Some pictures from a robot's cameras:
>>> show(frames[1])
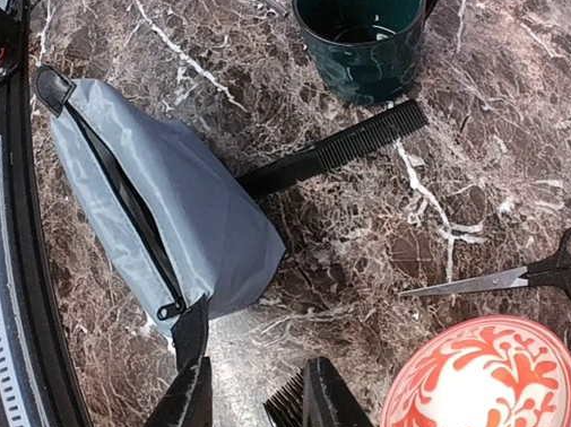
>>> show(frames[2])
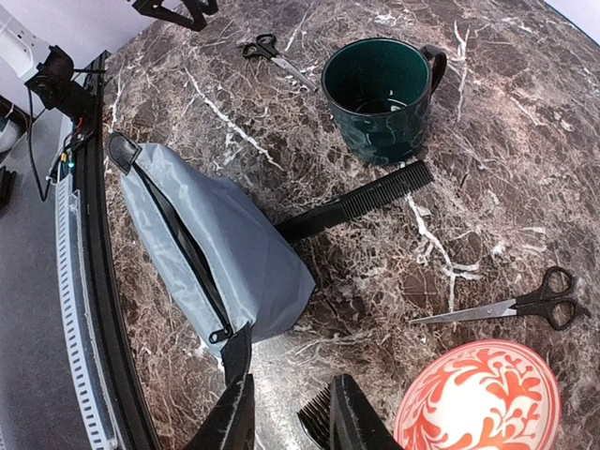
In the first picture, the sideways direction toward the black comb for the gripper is right.
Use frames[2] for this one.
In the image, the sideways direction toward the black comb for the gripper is right.
